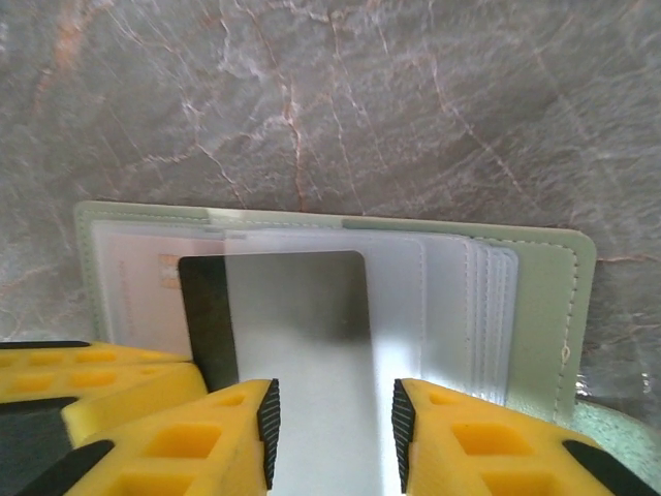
(1) What depth does the camera see point x=521, y=31 at?
[a] 84 millimeters
[b] 42 millimeters
[c] 166 millimeters
[d] 21 millimeters
Solution: a
(2) What's the distance to point x=238, y=217 from the camera position?
[a] 63 millimeters
[b] 121 millimeters
Solution: b
(3) Camera-to-point x=235, y=255 range?
[a] 541 millimeters
[b] 118 millimeters
[c] 253 millimeters
[d] 1159 millimeters
Solution: b
